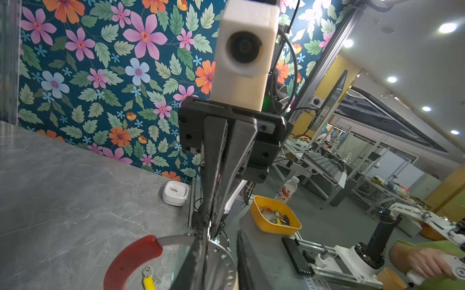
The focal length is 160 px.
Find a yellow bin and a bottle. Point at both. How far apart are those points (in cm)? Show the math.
Yellow bin: at (275, 204), depth ≈ 85.5 cm
Bottle: at (289, 187), depth ≈ 91.1 cm
Difference in the image plane ≈ 12.2 cm
Depth difference = 91.1 - 85.5 = 5.6 cm
Straight-line distance = sqrt(difference in the image plane^2 + depth difference^2) = sqrt(12.2^2 + 5.6^2) = 13.4 cm
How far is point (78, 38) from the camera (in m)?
0.553
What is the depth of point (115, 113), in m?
0.664
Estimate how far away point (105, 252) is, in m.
0.395
